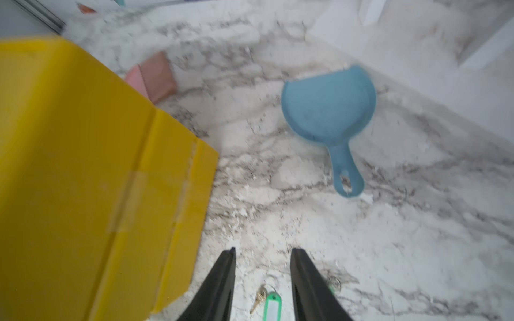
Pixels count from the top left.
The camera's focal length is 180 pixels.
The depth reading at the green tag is 244 mm.
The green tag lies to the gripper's right.
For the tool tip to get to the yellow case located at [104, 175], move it 118 mm to the left, 17 mm up and 53 mm forward.
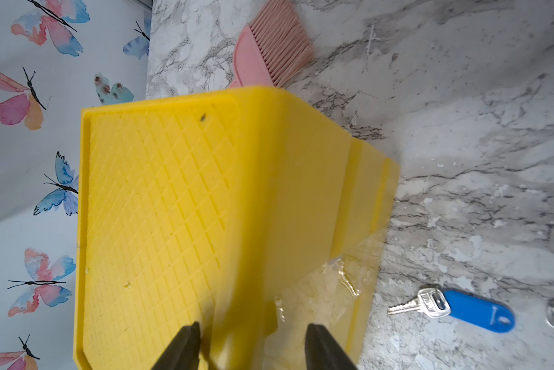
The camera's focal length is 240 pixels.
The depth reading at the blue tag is 203 mm.
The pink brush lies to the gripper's right.
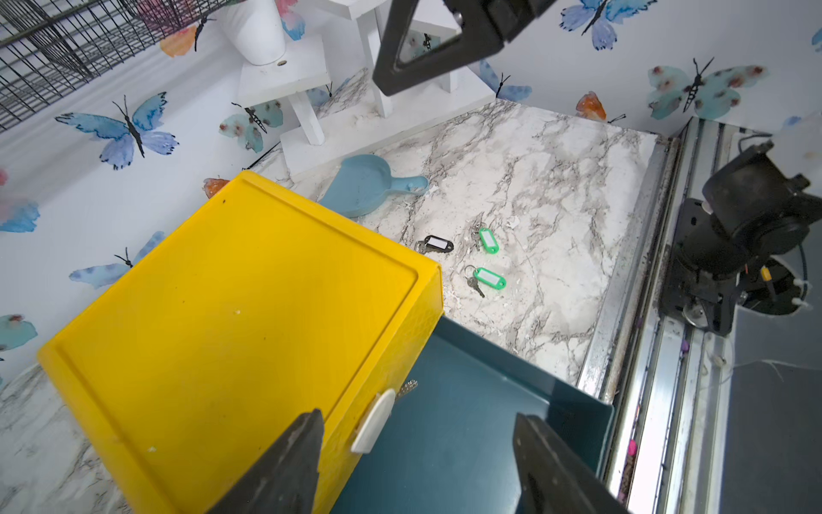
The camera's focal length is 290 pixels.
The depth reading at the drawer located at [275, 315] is 184 mm.
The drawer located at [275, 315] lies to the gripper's left.
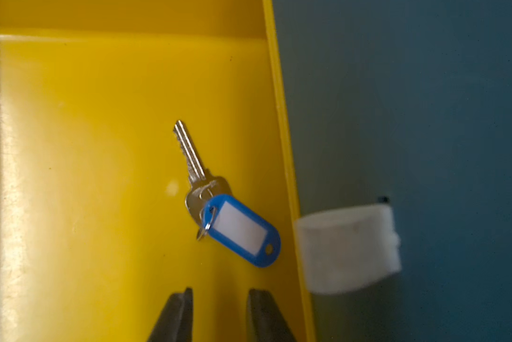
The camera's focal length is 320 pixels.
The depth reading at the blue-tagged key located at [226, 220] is 166 mm.
